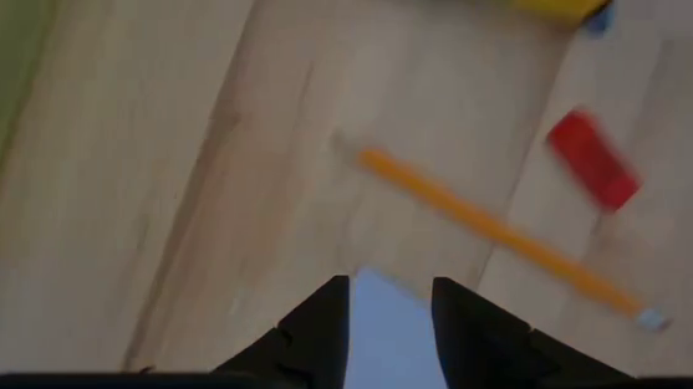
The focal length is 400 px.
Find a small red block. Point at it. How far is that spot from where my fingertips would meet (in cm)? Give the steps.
Where the fingertips would meet: pixel (396, 298), depth ≈ 11.0 cm
Small red block: pixel (575, 138), depth ≈ 19.2 cm
Forward = object depth - fingertip depth = 19.2 - 11.0 = 8.2 cm
Right of the fingertips ≈ 9.4 cm
Down from the fingertips ≈ -6.2 cm
Straight-line distance = √(forward² + right² + down²) = √(8.2² + 9.4² + (-6.2)²) = 13.9 cm
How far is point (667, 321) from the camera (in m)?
0.214
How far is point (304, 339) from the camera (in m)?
0.069
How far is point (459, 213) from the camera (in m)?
0.186
